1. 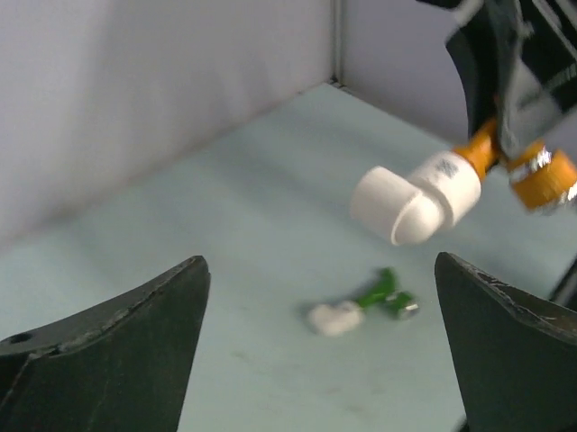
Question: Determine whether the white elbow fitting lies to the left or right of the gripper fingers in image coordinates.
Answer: right

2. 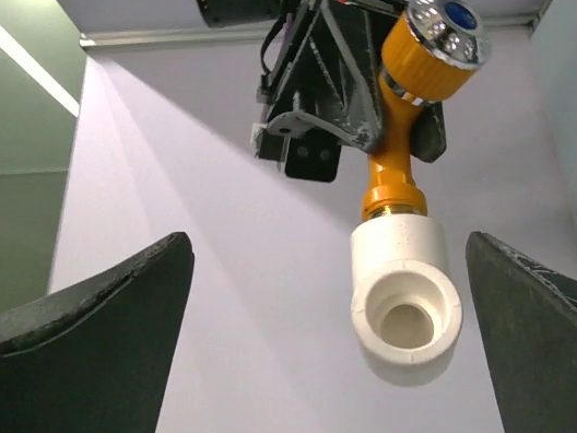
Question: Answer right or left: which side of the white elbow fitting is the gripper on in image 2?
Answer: left

